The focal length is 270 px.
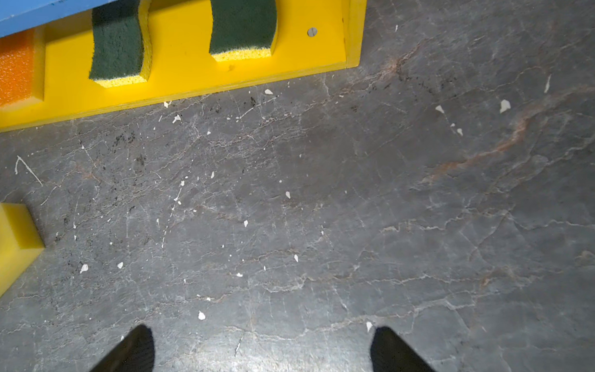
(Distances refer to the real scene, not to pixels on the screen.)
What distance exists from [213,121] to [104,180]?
15.5 centimetres

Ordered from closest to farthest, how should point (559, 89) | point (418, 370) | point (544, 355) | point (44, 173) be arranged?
point (418, 370) < point (544, 355) < point (559, 89) < point (44, 173)

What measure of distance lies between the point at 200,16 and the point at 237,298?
0.293m

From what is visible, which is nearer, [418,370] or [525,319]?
[418,370]

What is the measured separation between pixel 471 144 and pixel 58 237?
1.497 ft

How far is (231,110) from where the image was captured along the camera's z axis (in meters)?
0.289

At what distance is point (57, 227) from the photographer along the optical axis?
30.5 centimetres

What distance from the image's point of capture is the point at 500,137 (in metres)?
0.247

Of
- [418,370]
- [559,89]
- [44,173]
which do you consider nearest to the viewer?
[418,370]

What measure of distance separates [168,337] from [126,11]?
341 mm

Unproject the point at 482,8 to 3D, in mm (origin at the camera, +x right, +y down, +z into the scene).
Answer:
(162, -148, 264)

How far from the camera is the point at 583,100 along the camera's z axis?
242mm

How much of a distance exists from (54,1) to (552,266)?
15.65 inches

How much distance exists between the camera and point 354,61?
26.5 cm

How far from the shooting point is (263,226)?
266 millimetres

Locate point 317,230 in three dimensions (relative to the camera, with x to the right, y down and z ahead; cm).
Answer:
(1.7, 3.9, 25.8)

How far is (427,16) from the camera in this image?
27.1 centimetres

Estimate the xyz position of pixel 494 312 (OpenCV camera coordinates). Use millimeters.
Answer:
(149, 91, 230)

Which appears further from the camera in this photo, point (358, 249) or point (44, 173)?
point (44, 173)

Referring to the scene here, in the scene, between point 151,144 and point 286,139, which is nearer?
point 286,139

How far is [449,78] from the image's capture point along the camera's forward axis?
260 millimetres

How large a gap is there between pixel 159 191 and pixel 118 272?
0.097m

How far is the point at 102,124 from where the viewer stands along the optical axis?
1.034ft
